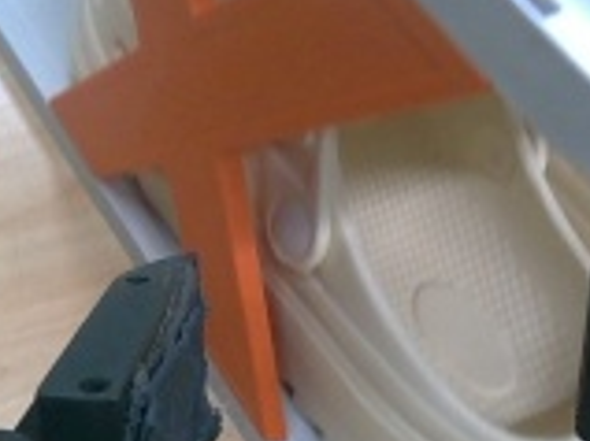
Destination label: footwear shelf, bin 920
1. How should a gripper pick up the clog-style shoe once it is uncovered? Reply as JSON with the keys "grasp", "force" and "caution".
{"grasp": "pinch the rim at one side", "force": "gentle", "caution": "avoid pulling on the strap"}
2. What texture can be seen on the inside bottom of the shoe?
A grid of small bumps
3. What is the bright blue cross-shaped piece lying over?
The cross-shaped piece is orange, not blue, and it lies over a cream clog-style shoe.
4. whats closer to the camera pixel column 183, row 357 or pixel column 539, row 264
pixel column 183, row 357
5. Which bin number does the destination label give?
Bin 920
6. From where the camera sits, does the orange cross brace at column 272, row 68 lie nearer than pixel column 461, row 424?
yes
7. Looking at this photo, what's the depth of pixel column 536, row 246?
roughly 244 mm
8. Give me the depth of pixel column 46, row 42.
roughly 310 mm
